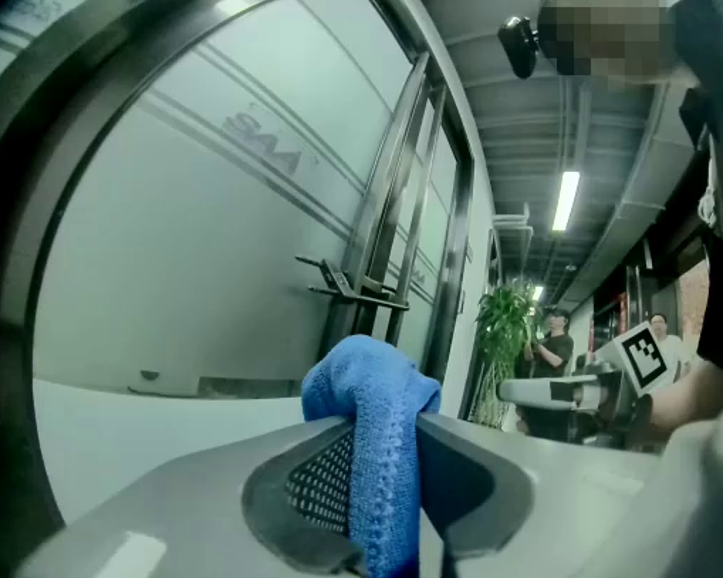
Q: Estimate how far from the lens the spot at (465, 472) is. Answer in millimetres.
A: 50 mm.
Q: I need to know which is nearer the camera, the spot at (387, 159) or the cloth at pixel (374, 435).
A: It's the cloth at pixel (374, 435).
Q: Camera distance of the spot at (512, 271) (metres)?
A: I'd estimate 3.308 m.
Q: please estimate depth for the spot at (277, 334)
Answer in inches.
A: It's about 18.5 in away.
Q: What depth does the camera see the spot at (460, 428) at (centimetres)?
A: I'd estimate 6.6 cm.
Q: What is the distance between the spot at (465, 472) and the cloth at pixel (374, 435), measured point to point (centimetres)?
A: Just about 3.9 cm.
